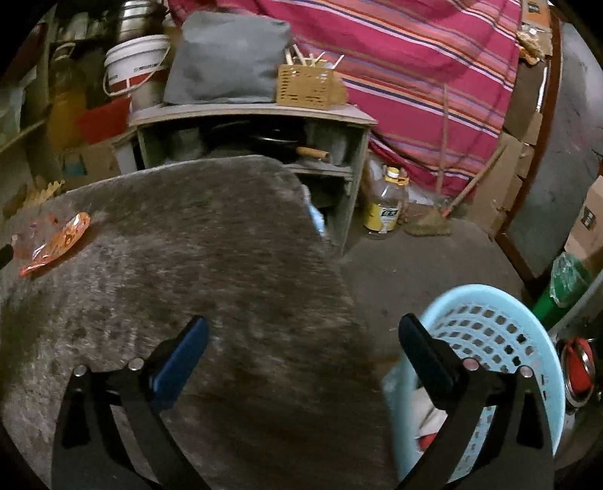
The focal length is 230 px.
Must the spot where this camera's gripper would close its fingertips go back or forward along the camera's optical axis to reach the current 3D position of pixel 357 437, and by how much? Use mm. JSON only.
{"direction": "back", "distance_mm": 28}

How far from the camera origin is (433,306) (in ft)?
0.556

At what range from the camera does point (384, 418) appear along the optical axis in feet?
0.362

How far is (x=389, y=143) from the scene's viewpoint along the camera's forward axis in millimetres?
1009

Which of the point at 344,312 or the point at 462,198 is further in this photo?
the point at 462,198

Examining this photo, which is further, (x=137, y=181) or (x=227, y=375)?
(x=137, y=181)

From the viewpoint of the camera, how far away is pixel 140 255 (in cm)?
19.6

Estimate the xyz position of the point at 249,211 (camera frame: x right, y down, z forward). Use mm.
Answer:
(-60, -41, 256)

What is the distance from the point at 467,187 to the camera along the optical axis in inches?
44.28

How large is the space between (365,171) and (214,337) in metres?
1.001

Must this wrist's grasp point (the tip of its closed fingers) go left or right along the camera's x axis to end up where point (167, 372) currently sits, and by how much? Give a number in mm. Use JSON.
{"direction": "left", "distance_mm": 50}

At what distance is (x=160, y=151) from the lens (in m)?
0.683

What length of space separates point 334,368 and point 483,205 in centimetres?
164.4

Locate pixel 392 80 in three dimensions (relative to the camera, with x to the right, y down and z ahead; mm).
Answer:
(405, -752, 783)

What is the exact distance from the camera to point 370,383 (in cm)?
13.0

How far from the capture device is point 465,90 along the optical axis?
76.9cm

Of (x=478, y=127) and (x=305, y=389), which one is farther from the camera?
(x=478, y=127)

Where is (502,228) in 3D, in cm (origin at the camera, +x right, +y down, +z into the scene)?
(132.2, -12.4, 111.1)

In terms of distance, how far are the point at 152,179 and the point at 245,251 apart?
243mm

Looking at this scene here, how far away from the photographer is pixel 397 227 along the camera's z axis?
114.2 cm

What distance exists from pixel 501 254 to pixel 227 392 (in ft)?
5.392

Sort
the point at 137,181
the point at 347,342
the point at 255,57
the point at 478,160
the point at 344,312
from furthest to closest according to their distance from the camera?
the point at 478,160, the point at 255,57, the point at 137,181, the point at 344,312, the point at 347,342

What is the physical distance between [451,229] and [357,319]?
135.8 centimetres

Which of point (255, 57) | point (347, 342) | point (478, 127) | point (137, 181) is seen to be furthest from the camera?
point (478, 127)

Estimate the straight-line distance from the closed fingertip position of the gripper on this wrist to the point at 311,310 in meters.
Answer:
0.043

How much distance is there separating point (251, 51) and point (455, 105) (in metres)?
1.012

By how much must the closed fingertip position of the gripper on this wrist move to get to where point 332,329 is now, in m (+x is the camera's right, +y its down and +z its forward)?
(0.021, 0.022, 0.029)
